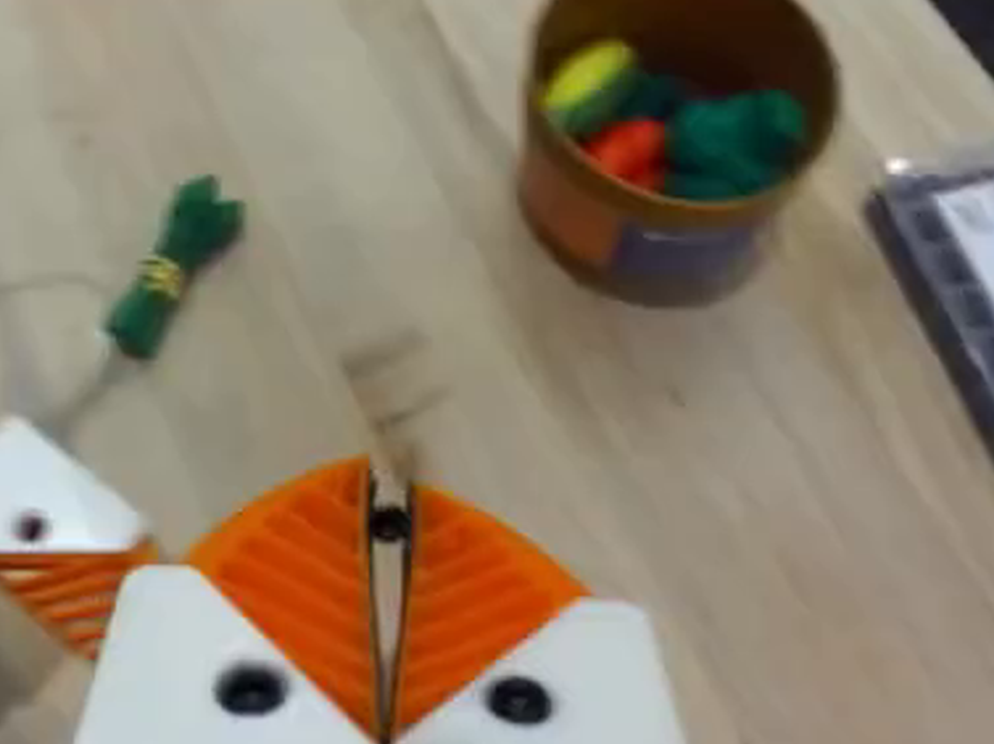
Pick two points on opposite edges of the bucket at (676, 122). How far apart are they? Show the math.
Real size ≈ 13.0 cm
Edge pixels: (526, 134), (829, 134)
Size in pixels = 829 - 526 = 303 px
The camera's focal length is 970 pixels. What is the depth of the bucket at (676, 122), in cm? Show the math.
Depth = focal length × real size / size in pixels = 970 × 13.0 / 303 = 41.6 cm
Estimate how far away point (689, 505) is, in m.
0.462
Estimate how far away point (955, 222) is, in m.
0.474
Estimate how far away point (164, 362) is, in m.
0.483
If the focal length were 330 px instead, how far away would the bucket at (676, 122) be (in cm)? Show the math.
Depth = focal length × real size / size in pixels = 330 × 13.0 / 303 = 14.2 cm
